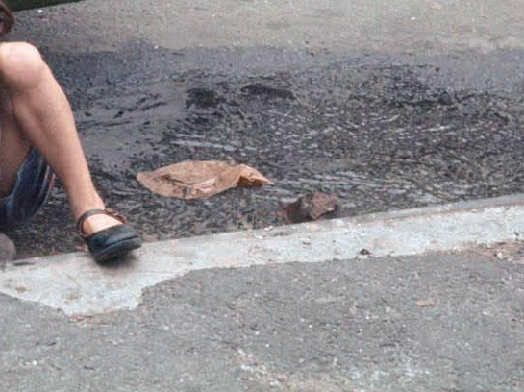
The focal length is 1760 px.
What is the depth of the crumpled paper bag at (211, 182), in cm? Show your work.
Edge pixels: (138, 182), (266, 177)
Physical span: about 27.8 cm
Span in pixels = sqrt((266 - 138)^2 + (182 - 177)^2) = 128 px
Distance from the camera = focal length * physical span / span in pixels = 1760 * 27.8 / 128 = 382.2 cm
